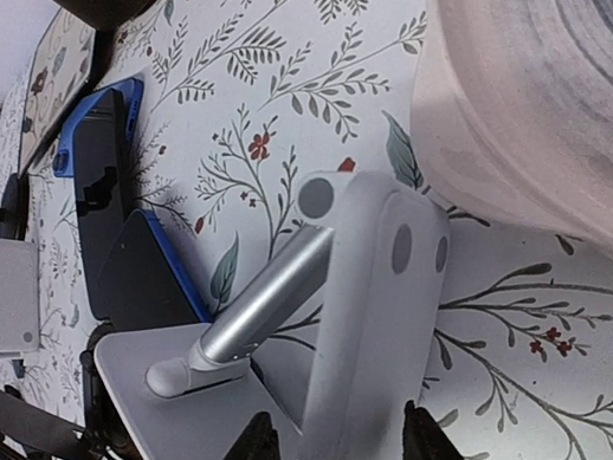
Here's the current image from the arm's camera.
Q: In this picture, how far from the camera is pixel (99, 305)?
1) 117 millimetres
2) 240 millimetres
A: 2
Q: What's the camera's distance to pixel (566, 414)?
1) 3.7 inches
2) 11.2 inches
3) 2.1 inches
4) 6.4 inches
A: 1
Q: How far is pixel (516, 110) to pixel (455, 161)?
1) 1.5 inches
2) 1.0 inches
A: 2
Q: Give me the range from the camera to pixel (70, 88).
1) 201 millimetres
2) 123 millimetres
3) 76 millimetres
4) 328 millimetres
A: 4
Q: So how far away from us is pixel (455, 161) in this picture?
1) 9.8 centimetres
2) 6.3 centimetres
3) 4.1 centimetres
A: 1
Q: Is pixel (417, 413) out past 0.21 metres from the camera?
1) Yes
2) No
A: 2
